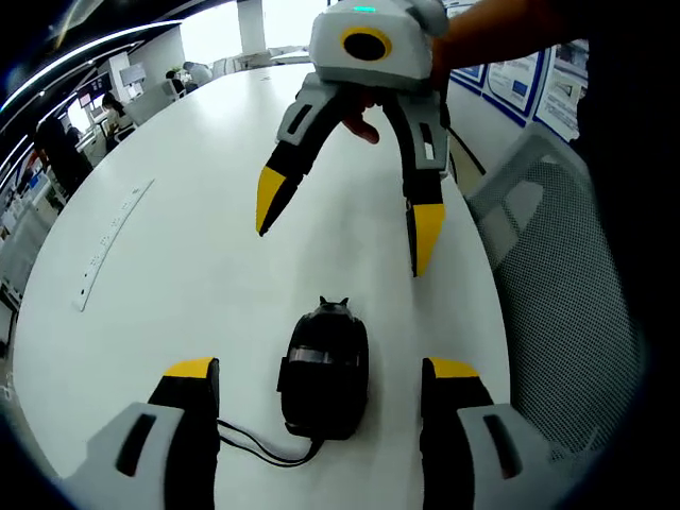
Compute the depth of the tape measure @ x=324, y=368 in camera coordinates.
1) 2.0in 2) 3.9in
2)
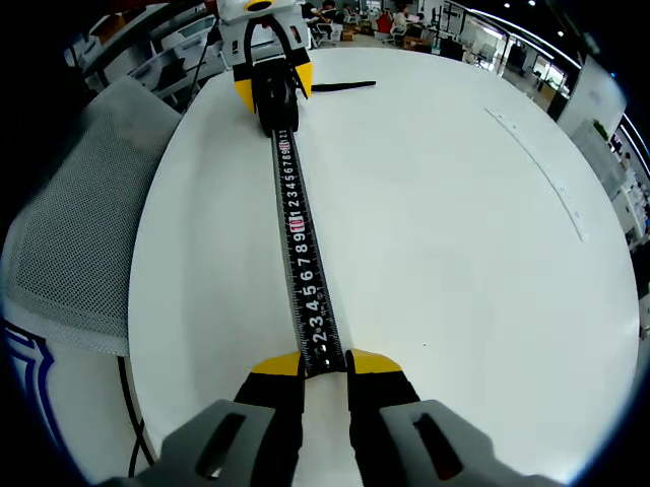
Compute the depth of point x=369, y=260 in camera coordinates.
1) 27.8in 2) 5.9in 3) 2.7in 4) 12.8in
2)
